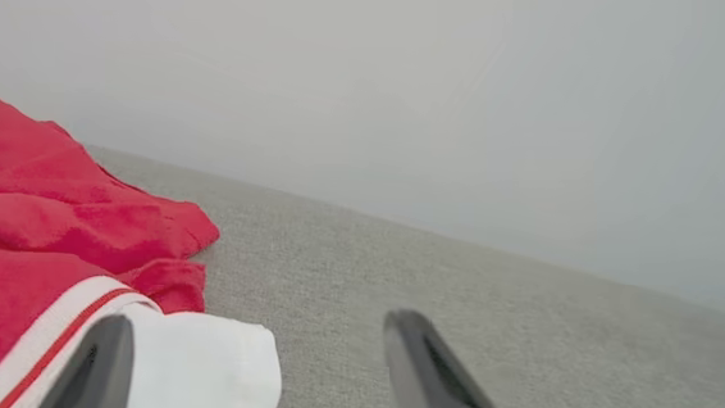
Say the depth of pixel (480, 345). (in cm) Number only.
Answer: 35.5
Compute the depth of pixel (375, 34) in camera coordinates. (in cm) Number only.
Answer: 56.2
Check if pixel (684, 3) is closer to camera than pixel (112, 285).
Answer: No
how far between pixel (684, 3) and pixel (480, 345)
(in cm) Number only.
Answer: 38.8
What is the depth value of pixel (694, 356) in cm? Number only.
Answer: 42.5
